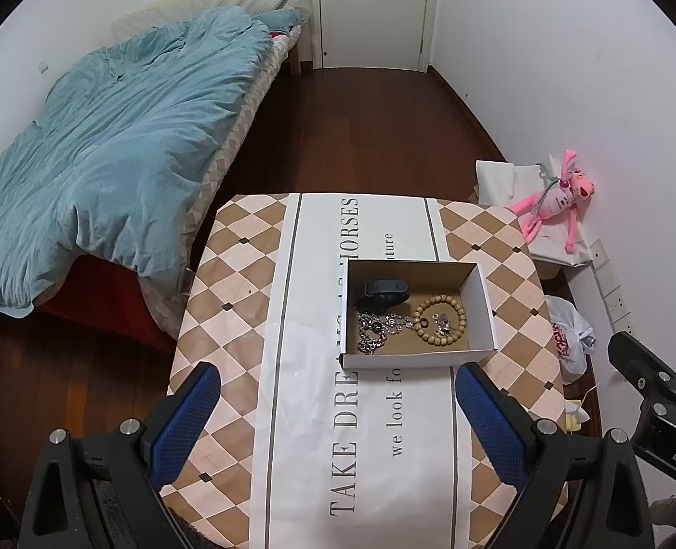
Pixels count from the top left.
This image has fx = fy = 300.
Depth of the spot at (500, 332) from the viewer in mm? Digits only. 376
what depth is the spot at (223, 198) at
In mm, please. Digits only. 1149
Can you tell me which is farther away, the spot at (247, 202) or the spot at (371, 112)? spot at (371, 112)
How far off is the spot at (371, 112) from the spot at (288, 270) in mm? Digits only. 1463
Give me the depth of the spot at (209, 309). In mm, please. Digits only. 398
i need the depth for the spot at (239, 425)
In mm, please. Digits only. 315
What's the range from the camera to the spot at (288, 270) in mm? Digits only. 434
